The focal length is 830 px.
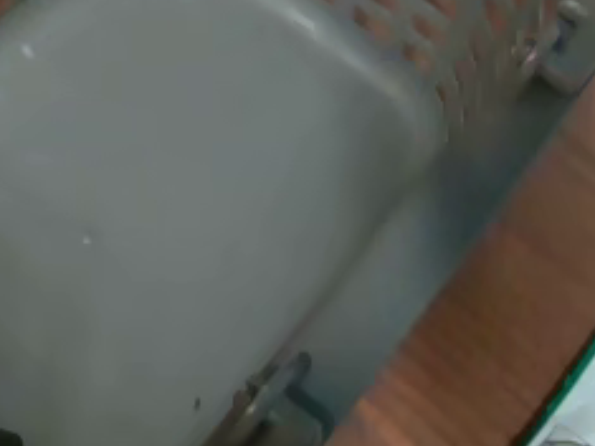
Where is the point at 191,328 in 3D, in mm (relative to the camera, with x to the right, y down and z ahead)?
(-53, 53, 430)

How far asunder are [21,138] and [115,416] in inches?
6.28

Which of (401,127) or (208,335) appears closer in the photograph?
(208,335)

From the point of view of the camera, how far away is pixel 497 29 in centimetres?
38.4

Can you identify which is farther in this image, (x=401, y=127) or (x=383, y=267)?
(x=401, y=127)

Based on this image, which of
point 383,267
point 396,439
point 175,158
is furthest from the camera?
point 175,158

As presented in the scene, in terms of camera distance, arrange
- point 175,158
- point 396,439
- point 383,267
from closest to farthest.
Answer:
point 383,267 < point 396,439 < point 175,158

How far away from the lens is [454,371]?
433mm

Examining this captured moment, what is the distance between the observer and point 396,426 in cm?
42.0

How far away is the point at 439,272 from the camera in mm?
183

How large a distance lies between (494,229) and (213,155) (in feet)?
0.539

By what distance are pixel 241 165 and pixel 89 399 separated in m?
0.144

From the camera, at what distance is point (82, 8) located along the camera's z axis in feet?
1.609

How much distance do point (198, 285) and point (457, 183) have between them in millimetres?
266

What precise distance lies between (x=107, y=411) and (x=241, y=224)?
0.116m

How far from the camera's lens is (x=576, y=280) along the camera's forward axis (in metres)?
0.457

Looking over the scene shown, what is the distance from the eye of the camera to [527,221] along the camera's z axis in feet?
1.538

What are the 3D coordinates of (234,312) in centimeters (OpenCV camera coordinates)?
(-3.1, 4.6, 43.3)

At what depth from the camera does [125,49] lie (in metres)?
0.483

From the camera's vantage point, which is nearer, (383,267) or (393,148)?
(383,267)

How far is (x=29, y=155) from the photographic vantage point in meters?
0.457

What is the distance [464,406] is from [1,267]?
248 mm

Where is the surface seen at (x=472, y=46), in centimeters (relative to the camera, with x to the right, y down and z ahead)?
(9.0, -9.0, 41.2)
